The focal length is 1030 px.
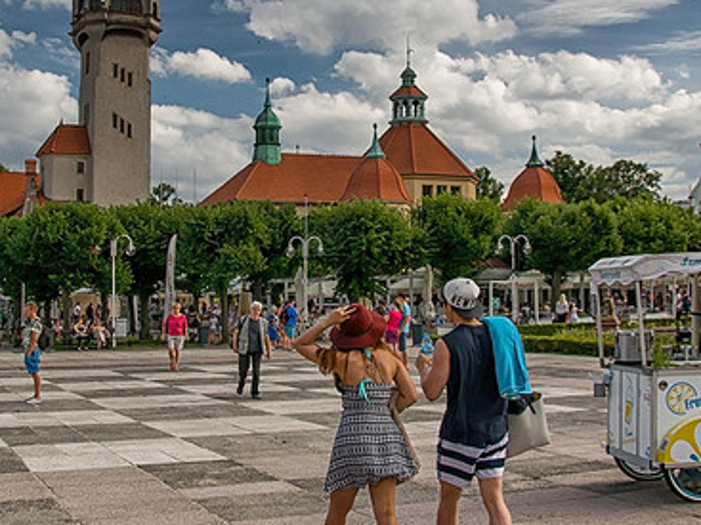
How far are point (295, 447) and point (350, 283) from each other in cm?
4171

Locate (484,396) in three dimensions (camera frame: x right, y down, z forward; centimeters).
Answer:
(79, 79, 622)

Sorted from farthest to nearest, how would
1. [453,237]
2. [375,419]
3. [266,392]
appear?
1. [453,237]
2. [266,392]
3. [375,419]

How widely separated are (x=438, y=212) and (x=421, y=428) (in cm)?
4686

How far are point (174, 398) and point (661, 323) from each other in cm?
2555

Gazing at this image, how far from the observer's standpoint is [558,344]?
103ft

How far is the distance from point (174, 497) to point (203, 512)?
0.75 m

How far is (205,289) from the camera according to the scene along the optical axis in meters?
46.7

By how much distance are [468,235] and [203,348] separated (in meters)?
25.1

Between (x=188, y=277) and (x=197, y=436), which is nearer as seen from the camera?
(x=197, y=436)

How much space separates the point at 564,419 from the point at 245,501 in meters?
7.21

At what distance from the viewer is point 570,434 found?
13.3 meters

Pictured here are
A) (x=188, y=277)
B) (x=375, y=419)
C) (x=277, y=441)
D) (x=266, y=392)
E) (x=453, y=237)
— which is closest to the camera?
(x=375, y=419)

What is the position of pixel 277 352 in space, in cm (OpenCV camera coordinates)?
(-248, 304, 3508)

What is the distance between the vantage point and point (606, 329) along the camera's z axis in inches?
1362

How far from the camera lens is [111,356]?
34.1 m

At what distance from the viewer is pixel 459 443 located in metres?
6.22

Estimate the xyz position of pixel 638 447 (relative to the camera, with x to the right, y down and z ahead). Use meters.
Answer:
(2.37, 1.52, 8.69)

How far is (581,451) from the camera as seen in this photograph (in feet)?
38.7

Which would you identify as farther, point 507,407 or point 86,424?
point 86,424

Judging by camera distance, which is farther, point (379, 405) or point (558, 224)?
point (558, 224)

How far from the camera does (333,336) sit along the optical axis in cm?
602

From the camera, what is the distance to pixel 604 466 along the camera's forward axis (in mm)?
10698
